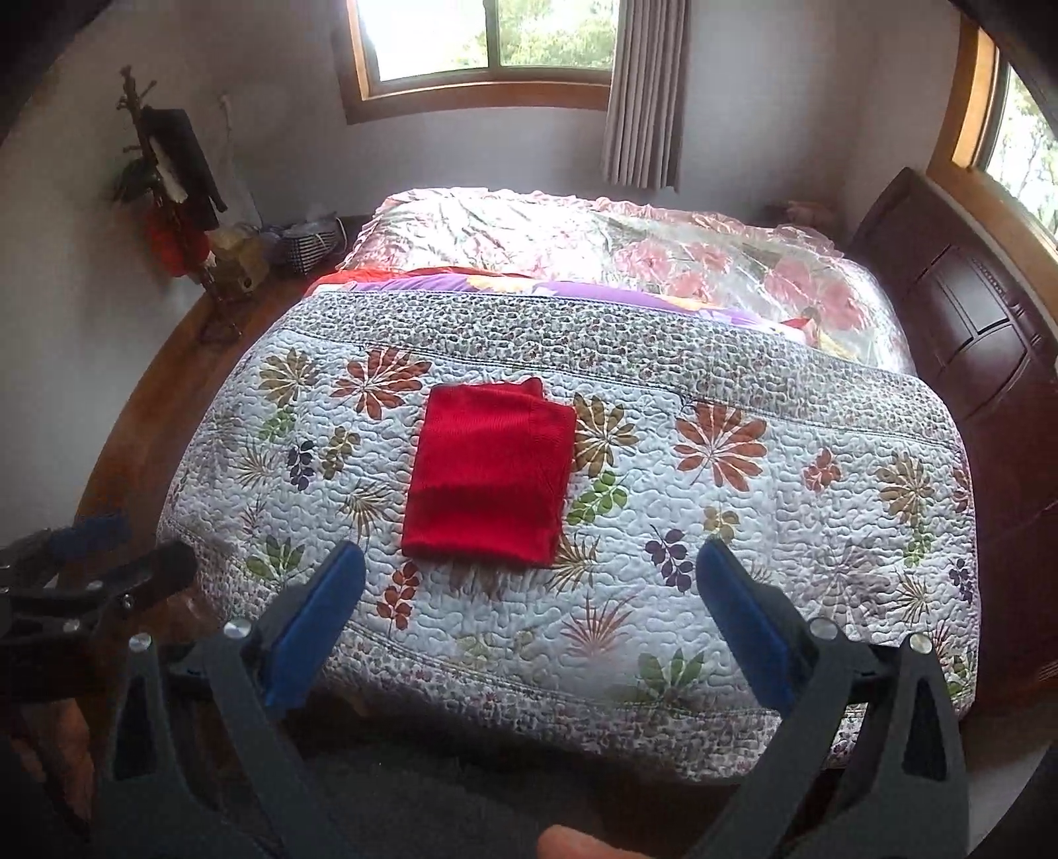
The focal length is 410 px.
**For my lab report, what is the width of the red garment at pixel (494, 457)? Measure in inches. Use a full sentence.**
The red garment at pixel (494, 457) measures 9.1 in across.

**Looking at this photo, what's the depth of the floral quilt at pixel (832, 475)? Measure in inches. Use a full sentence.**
The distance between the lens and the floral quilt at pixel (832, 475) is 20.7 in.

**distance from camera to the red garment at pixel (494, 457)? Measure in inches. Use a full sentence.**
Measured from the camera, the red garment at pixel (494, 457) is 23.4 in away.

